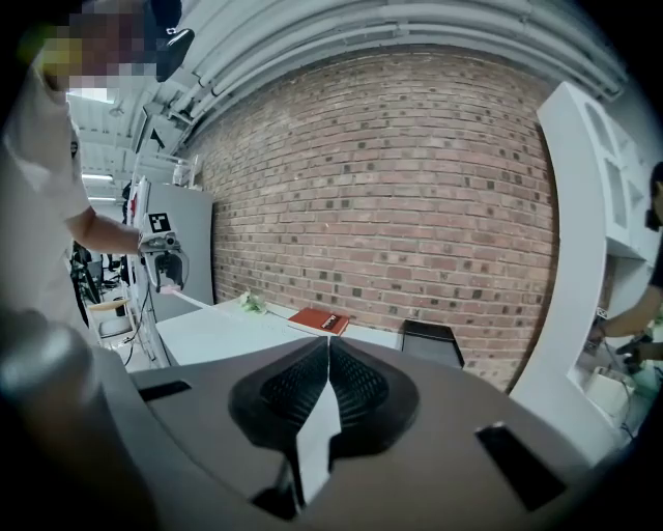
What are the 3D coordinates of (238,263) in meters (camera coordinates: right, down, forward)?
(-0.684, 0.005, 1.041)

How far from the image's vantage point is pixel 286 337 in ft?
1.985

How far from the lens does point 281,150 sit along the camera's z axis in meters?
0.815

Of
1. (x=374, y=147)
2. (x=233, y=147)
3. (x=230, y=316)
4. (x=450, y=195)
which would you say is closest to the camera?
(x=450, y=195)

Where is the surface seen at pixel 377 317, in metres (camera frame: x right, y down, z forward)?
(0.212, 0.258, 0.704)

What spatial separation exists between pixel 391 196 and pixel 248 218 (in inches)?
35.04

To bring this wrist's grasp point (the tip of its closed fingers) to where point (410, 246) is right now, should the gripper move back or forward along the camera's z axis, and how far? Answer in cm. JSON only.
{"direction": "forward", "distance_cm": 51.4}

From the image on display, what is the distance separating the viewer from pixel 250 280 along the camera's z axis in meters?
1.007

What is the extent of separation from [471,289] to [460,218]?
306 mm

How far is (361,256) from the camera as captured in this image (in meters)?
0.707

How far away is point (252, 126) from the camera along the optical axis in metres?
0.898

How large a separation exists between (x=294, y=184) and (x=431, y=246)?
29.61 inches

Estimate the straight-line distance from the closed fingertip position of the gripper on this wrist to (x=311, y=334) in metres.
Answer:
0.596

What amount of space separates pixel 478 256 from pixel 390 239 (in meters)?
0.390

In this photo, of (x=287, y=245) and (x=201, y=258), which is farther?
(x=201, y=258)

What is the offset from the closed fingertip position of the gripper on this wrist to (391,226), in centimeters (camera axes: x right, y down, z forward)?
(25.9, -21.2, 53.7)

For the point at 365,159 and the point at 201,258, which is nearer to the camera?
the point at 365,159

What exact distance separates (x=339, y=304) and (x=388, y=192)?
576mm

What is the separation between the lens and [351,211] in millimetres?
700

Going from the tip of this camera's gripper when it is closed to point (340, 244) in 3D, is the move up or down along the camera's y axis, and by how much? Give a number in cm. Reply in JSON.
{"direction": "up", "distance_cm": 14.4}

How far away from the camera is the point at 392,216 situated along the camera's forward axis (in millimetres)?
636

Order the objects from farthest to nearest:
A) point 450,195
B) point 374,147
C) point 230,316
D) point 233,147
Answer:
point 233,147 → point 230,316 → point 374,147 → point 450,195

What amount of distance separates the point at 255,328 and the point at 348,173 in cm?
84.2

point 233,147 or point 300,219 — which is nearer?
point 300,219

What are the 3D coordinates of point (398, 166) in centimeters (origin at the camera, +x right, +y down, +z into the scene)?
(28.9, -42.7, 59.7)

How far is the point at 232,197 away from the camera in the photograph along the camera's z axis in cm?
101.7

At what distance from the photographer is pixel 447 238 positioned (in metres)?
0.559
